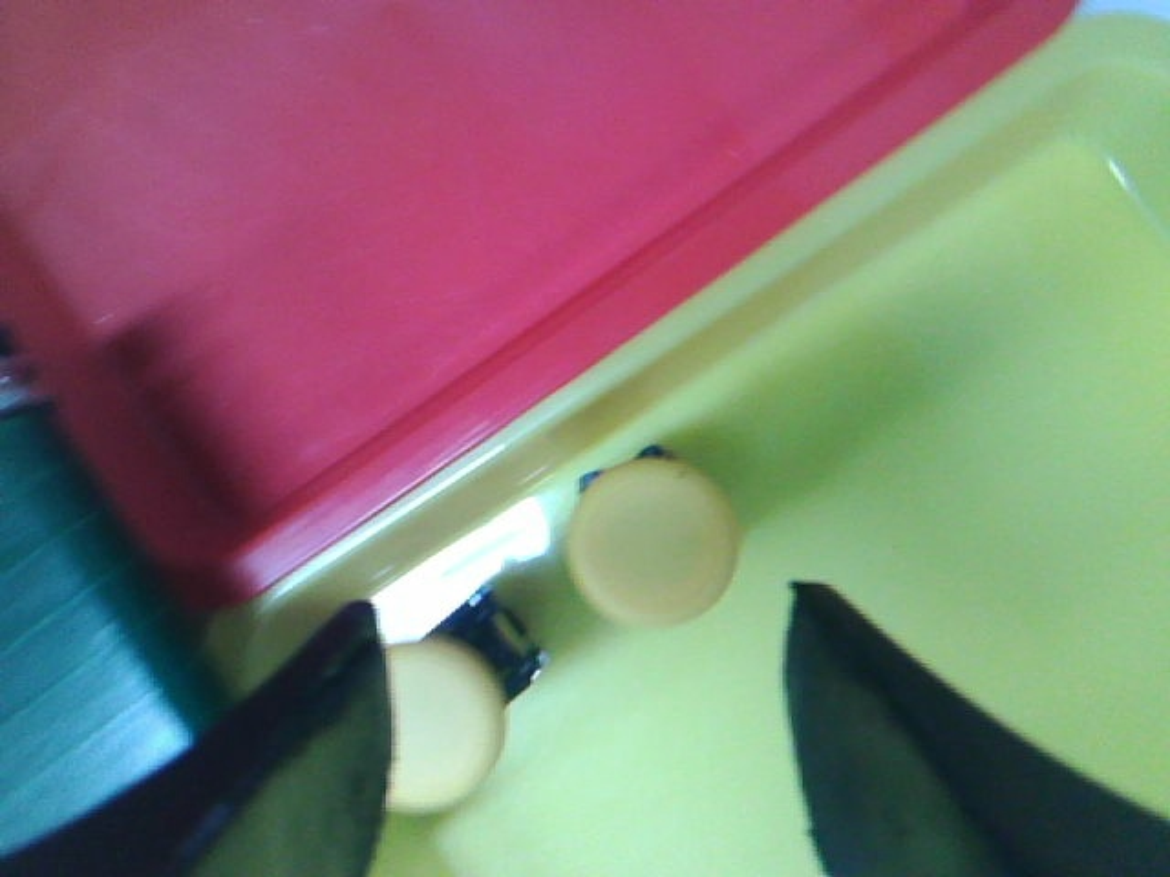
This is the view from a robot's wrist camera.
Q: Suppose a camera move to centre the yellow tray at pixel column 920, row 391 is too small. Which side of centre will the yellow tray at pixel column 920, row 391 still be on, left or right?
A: Right
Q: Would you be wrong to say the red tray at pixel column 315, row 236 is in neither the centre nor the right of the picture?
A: No
